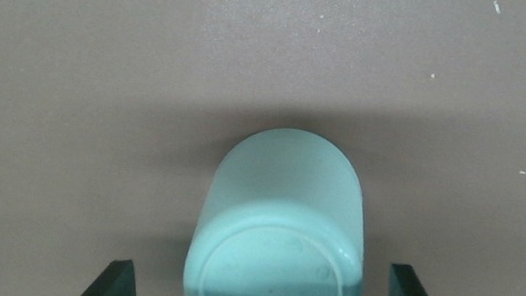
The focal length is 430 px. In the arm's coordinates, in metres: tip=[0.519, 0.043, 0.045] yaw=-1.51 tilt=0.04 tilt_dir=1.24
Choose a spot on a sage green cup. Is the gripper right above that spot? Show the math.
Sage green cup: at (275, 243)
Spot straight below the gripper: (266, 274)
Offset right in the picture ≈ 0.006 m
Offset up in the picture ≈ 0.026 m
Picture right, in the arm's axes = (cos(yaw), sin(yaw)) = (cos(-1.51), sin(-1.51)) = (0.061, -0.998)
Picture up, in the arm's axes = (-sin(yaw), cos(yaw)) = (0.998, 0.061)
Move = offset right × picture right + offset up × picture up = 0.006 × (0.061, -0.998) + 0.026 × (0.998, 0.061) = (0.026, -0.004) m
Goal = tip + move = (0.519, 0.043) + (0.026, -0.004) = (0.545, 0.039) m
Distance to move = √(0.026² + (-0.004)²) = 0.026 m
Lined up (within 0.02 m)? 0.026 ≥ 0.02, so no
